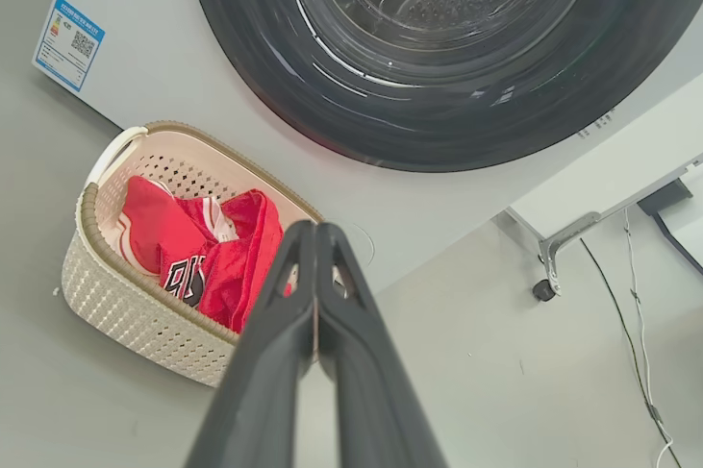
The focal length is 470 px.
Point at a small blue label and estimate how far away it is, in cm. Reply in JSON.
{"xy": [72, 38], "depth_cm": 58.2}
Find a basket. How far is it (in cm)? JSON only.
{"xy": [162, 151], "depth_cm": 53.0}
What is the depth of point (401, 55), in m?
0.531
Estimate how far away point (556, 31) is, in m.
0.474
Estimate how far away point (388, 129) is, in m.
0.535
